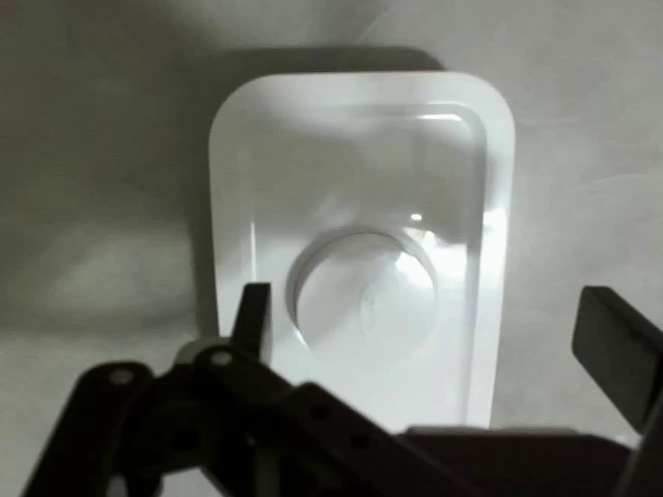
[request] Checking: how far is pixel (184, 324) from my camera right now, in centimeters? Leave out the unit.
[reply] 23.8
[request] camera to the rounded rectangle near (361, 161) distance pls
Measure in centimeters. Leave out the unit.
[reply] 21.7
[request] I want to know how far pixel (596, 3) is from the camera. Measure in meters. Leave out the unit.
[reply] 0.216
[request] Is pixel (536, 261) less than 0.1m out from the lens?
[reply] no
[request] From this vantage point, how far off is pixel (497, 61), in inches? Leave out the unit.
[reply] 8.6
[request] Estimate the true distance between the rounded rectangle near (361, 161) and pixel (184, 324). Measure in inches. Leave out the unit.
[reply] 4.0
